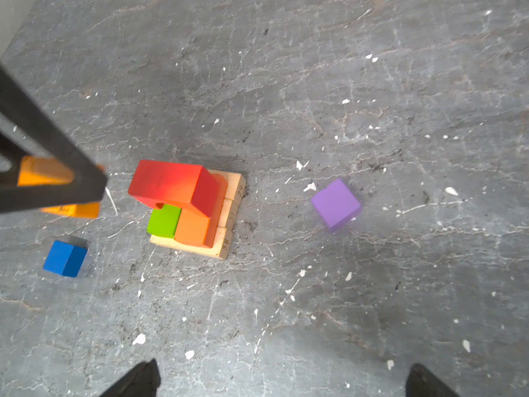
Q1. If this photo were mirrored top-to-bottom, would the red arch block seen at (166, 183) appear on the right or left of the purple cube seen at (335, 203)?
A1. Left

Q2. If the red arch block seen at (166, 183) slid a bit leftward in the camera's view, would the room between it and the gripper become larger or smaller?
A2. Larger

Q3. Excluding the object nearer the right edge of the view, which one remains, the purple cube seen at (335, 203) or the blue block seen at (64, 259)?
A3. The blue block

